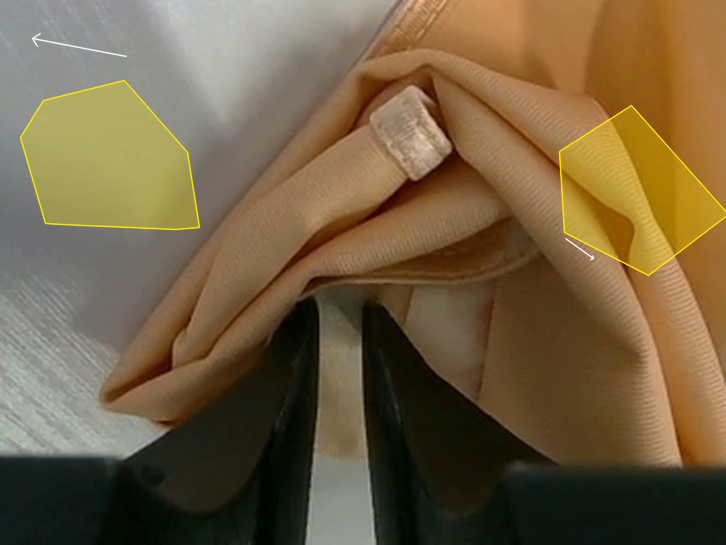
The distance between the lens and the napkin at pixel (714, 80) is 0.122 m.
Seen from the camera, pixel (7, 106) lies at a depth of 0.097 m.
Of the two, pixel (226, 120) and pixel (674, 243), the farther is pixel (674, 243).
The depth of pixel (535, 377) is 0.139 m.
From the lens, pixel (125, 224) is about 0.119 m away.
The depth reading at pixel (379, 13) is 0.121 m.
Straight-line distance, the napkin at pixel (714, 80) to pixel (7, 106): 0.102 m.
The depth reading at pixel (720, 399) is 0.126 m.
